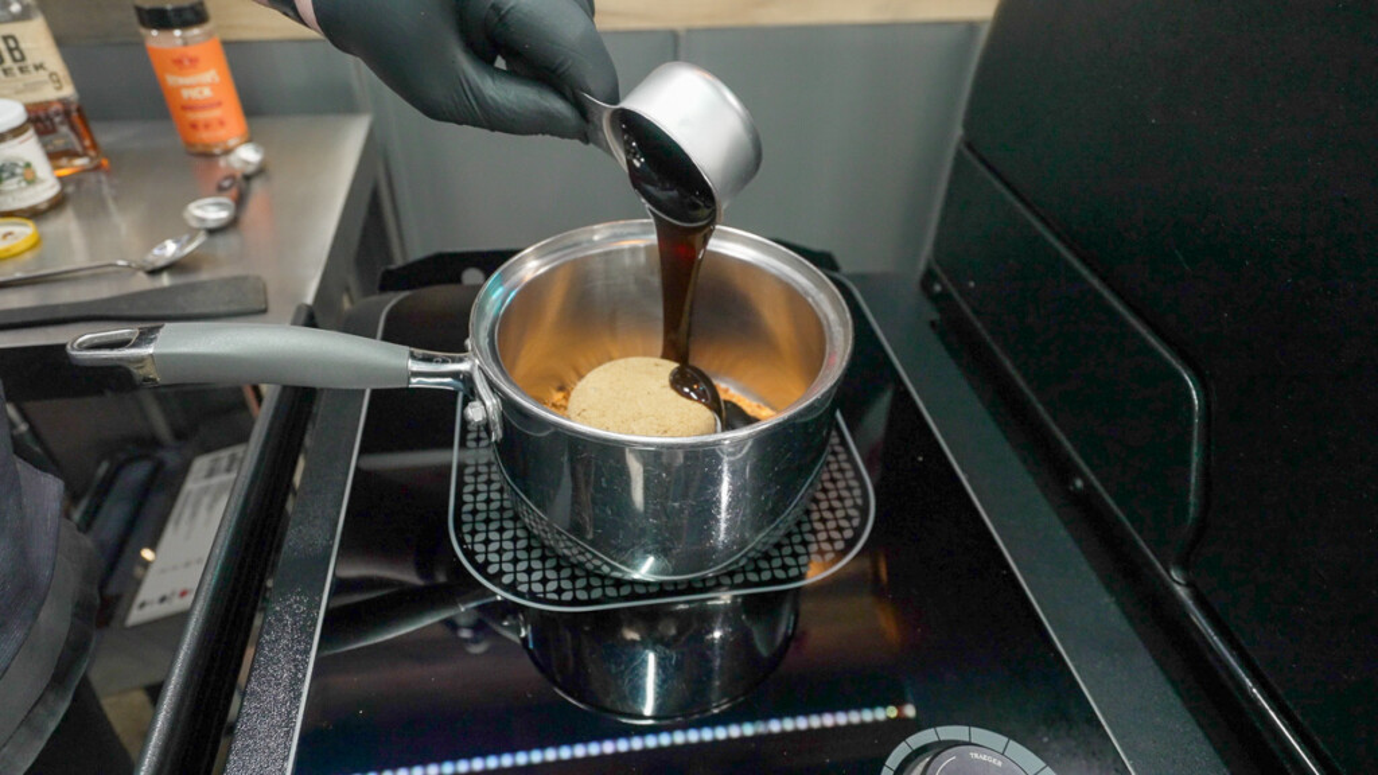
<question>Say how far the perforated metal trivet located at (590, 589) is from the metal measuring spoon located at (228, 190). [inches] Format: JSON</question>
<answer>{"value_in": 15.9}</answer>
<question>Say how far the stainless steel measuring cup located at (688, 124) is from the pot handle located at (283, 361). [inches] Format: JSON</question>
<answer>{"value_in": 7.8}</answer>
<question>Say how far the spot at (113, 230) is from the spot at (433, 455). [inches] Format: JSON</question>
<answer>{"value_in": 11.1}</answer>
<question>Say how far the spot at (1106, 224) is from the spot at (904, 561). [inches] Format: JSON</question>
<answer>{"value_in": 7.4}</answer>
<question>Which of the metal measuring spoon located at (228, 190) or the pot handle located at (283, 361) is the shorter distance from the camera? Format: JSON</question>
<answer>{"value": "pot handle"}</answer>
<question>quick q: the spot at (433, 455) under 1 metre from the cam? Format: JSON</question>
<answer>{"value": true}</answer>
